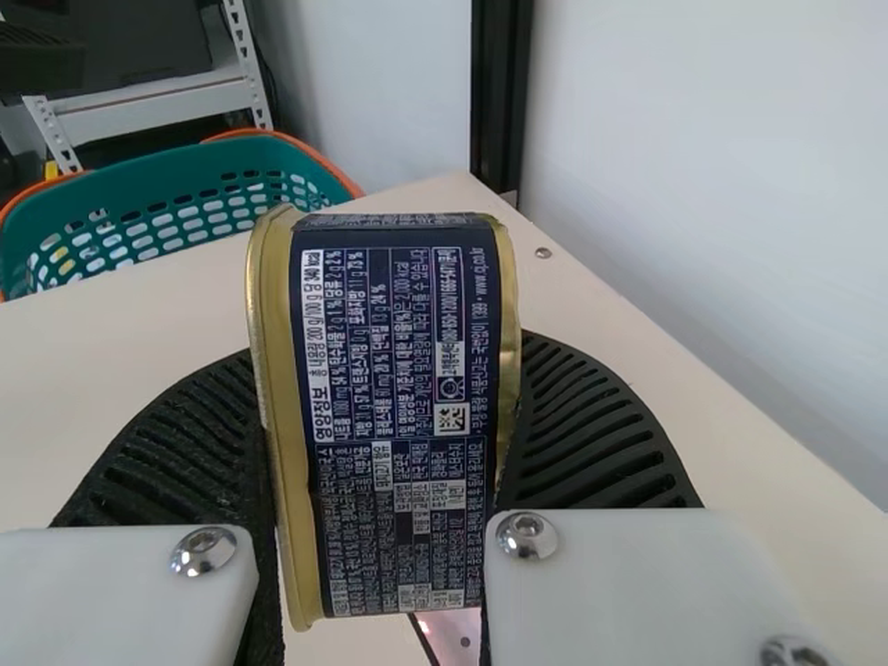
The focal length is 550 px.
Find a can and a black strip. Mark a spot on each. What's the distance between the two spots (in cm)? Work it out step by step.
Can: pixel (383, 326), depth ≈ 9.0 cm
Black strip: pixel (491, 135), depth ≈ 51.1 cm
Difference in the image plane ≈ 19.2 cm
Depth difference = 51.1 - 9.0 = 42.1 cm
Distance = √(difference in the image plane² + depth difference²) = √(19.2² + 42.1²) = 46.3 cm
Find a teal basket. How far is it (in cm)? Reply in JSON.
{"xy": [133, 211], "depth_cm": 67.0}
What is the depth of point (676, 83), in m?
0.364
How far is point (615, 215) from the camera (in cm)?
45.8
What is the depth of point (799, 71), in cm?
29.5
